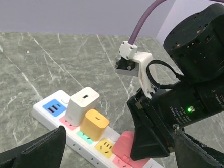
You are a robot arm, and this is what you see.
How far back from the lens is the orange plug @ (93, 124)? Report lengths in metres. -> 0.340 m
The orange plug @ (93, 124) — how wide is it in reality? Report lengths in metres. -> 0.040 m
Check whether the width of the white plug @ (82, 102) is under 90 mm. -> yep
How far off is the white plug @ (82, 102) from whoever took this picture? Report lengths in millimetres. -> 343 mm
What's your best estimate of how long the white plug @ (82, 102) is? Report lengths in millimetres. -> 74 mm
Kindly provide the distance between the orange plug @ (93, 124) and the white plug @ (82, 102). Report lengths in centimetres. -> 4.2 cm
